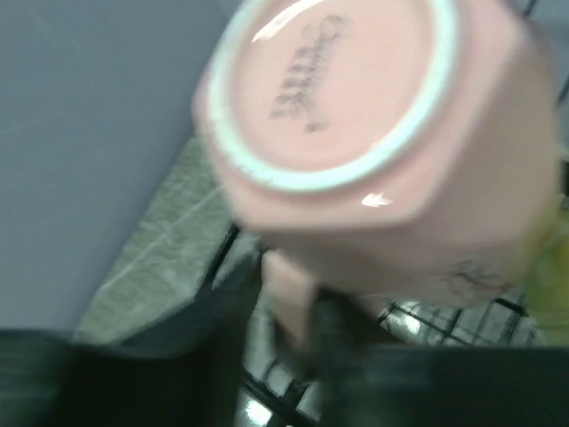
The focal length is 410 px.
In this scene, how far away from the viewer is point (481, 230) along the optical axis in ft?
0.281

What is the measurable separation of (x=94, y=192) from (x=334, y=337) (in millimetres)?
451

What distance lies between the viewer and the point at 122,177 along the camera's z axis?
490 millimetres

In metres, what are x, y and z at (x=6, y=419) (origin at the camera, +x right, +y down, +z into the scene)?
(-0.021, 0.016, 0.032)

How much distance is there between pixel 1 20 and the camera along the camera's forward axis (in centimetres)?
33.6

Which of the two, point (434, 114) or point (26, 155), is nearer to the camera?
point (434, 114)

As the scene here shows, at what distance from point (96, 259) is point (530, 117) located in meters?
0.513

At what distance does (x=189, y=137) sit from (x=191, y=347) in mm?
493

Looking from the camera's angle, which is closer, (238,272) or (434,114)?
(434,114)

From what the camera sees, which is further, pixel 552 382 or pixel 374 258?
pixel 374 258

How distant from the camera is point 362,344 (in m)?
0.076

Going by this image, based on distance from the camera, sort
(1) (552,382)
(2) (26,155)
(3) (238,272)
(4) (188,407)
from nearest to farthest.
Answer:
(1) (552,382) → (4) (188,407) → (3) (238,272) → (2) (26,155)

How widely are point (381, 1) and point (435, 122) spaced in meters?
0.027

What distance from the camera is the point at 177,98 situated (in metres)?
0.507

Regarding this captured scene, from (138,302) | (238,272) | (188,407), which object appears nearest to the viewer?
(188,407)

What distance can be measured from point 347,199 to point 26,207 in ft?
1.414

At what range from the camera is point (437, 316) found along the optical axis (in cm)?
36.1

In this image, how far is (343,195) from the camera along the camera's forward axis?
7.6 cm

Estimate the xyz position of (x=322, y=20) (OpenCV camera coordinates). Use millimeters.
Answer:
(8, -40, 85)

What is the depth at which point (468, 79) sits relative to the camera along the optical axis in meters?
0.073

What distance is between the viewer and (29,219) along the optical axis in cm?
42.2

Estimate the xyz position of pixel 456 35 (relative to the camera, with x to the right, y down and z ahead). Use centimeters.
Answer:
(3.1, -3.2, 7.4)

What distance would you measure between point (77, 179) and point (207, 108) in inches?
16.25
